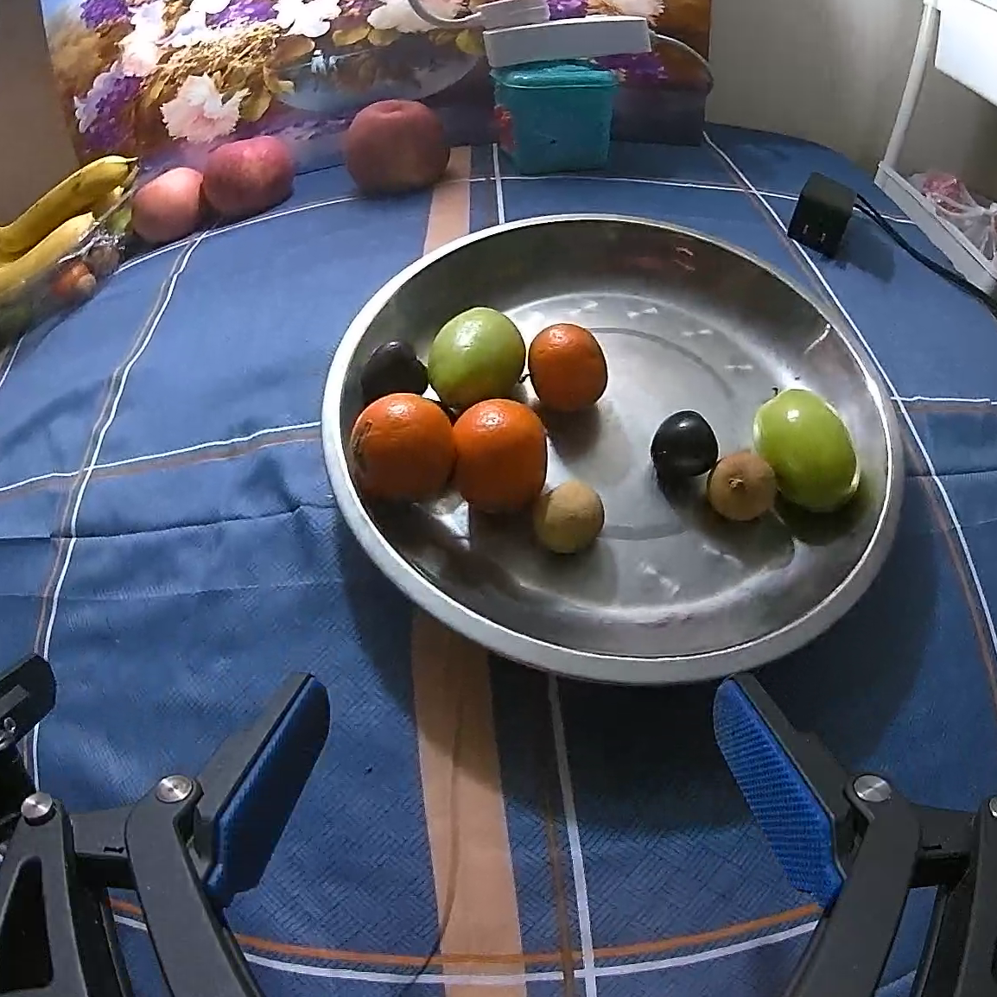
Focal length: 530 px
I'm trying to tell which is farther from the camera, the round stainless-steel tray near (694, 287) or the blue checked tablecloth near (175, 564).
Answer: The round stainless-steel tray.
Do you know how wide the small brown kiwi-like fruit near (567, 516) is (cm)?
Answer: 2.4 centimetres.
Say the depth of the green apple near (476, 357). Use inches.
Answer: 7.6 inches.
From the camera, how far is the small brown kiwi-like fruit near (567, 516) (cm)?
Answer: 17.7 centimetres.
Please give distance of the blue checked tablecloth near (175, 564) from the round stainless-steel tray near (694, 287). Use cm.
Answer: 28.3 centimetres.
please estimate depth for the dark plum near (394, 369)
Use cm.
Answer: 19.7 centimetres.
